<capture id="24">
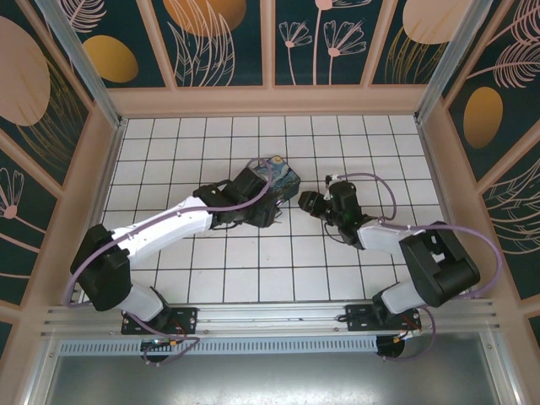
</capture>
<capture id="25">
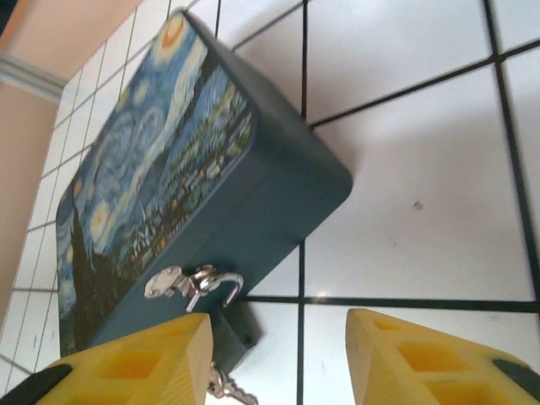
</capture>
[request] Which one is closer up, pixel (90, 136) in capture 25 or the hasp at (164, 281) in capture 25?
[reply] The hasp at (164, 281) in capture 25
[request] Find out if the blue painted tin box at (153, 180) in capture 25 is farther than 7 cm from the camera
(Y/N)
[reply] Y
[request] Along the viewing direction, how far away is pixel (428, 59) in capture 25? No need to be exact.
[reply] 16 cm
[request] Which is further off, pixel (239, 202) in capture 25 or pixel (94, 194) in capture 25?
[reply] Pixel (94, 194) in capture 25
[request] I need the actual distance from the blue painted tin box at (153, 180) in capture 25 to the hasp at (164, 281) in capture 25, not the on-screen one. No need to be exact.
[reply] 5 cm
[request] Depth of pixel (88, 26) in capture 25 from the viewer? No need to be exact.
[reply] 56 cm
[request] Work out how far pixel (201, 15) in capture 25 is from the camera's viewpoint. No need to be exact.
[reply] 33 cm
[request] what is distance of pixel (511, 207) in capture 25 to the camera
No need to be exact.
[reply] 12 cm
